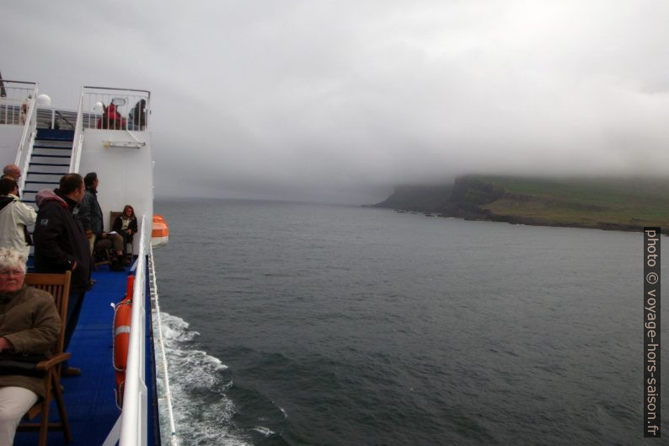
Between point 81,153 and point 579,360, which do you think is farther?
point 579,360

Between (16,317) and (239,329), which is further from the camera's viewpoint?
(239,329)

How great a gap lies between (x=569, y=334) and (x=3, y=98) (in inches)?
1289

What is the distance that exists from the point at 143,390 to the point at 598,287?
2040 inches

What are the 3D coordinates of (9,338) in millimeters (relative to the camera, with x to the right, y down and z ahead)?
(-2797, 994, 3412)

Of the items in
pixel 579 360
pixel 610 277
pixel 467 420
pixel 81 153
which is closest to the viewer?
pixel 81 153

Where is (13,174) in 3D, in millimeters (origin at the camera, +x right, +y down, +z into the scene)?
(-5004, -750, 6184)

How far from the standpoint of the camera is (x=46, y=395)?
3.50 meters

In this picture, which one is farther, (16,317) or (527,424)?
(527,424)

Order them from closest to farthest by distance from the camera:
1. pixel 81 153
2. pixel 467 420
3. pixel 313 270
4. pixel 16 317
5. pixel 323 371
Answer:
pixel 16 317 → pixel 81 153 → pixel 467 420 → pixel 323 371 → pixel 313 270

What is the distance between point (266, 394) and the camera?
52.8ft

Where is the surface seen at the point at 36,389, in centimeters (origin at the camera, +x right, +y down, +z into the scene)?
(-258, 144, 343)

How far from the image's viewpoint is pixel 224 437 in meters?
13.0

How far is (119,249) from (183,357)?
10448mm

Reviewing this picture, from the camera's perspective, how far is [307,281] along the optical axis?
124ft

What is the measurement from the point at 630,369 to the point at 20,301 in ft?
90.8

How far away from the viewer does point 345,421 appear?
1506 cm

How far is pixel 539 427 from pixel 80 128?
19.2 meters

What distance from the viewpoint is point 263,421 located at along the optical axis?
1431 cm

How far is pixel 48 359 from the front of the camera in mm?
3684

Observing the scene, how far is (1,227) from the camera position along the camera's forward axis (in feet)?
16.9

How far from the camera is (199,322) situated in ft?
79.8

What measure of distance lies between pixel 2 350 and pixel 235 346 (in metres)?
18.3
